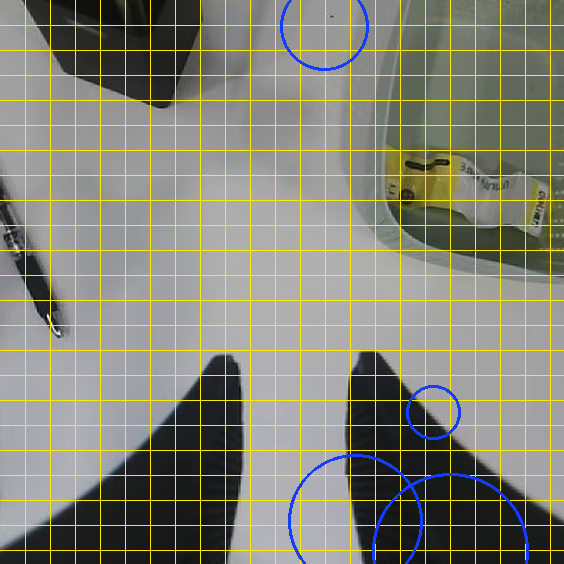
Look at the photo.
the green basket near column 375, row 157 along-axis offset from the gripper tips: 238 millimetres.
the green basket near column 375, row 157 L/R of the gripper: Right.
